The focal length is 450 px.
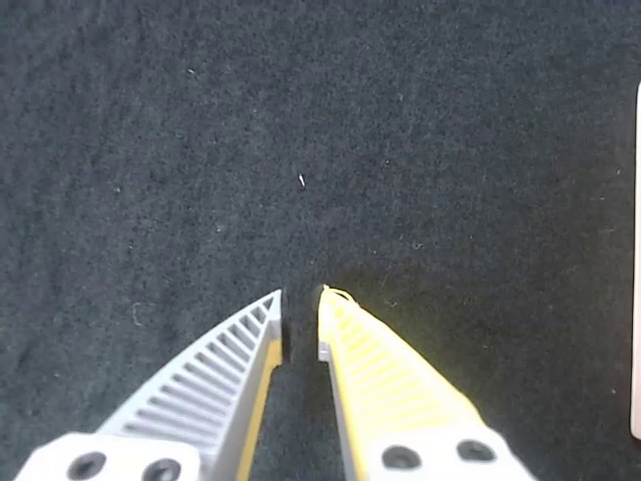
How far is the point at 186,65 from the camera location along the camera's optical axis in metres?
0.164

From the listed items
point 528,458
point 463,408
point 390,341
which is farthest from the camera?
point 528,458

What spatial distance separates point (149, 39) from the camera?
165mm

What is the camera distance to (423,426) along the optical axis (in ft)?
0.274

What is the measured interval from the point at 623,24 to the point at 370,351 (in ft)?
0.508

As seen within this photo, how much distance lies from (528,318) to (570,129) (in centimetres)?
6.8

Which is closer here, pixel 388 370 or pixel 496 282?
pixel 388 370

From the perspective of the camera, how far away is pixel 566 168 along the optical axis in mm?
159

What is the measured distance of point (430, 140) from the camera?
160mm

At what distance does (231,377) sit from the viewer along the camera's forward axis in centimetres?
9.7

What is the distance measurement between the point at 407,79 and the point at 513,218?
6.1 centimetres

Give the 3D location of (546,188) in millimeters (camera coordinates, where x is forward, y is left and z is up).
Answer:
(158, -82, 16)

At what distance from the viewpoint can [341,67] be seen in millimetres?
163

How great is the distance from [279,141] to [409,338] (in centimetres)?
8.1

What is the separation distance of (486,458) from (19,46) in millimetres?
192

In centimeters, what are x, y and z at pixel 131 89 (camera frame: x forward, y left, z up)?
(16.3, 6.3, 5.2)

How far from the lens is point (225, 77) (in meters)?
0.163

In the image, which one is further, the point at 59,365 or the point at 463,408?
the point at 59,365

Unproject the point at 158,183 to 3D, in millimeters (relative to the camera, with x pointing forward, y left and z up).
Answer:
(159, 53, 18)

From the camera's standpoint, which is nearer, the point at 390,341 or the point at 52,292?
the point at 390,341

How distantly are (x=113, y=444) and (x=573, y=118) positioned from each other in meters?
0.169

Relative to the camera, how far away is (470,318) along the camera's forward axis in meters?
0.153

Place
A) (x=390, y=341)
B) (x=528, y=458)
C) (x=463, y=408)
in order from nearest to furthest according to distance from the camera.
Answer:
1. (x=463, y=408)
2. (x=390, y=341)
3. (x=528, y=458)
